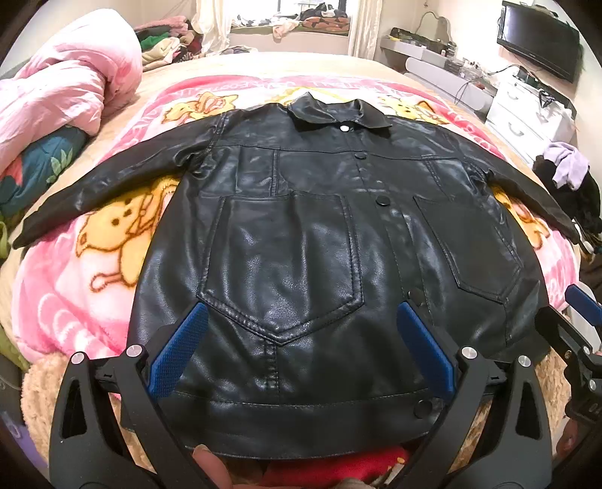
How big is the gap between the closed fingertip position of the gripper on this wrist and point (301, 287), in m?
0.044

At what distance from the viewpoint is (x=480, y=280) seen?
18.4 centimetres

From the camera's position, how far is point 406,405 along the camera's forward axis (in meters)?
0.127

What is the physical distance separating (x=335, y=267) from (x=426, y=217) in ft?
0.437

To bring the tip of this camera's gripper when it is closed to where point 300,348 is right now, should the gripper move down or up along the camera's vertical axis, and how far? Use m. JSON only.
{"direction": "down", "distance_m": 0.041}

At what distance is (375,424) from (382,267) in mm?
130

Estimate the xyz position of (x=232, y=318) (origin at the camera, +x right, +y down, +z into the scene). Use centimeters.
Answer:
(-4.9, 5.7, 15.6)

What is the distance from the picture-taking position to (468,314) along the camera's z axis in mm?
166

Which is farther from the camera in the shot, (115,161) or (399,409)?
(115,161)

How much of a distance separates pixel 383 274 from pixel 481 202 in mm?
237

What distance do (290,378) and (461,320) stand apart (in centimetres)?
15.8

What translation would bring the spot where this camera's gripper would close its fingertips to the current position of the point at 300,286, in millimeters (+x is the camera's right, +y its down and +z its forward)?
(1, 1, 44)

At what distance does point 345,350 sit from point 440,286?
0.108m

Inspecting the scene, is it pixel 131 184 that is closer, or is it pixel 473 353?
pixel 473 353

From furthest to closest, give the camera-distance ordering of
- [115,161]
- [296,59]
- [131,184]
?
1. [296,59]
2. [115,161]
3. [131,184]

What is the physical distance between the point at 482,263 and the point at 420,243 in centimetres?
8.6

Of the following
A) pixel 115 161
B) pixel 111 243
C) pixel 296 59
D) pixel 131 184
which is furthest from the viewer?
pixel 296 59

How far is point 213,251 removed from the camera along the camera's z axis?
185 mm

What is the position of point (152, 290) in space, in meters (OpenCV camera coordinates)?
(-0.117, 0.040, 0.154)

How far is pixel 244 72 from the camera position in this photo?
2.530 ft

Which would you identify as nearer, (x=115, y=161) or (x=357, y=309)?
(x=357, y=309)

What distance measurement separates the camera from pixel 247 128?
0.342m

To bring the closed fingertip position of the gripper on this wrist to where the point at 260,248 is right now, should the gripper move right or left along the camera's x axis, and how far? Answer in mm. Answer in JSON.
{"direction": "left", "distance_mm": 33}

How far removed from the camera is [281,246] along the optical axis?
0.637ft

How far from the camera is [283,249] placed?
0.631 feet

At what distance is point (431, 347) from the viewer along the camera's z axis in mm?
73

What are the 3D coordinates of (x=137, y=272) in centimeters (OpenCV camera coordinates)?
(-15.9, 3.2, 18.4)
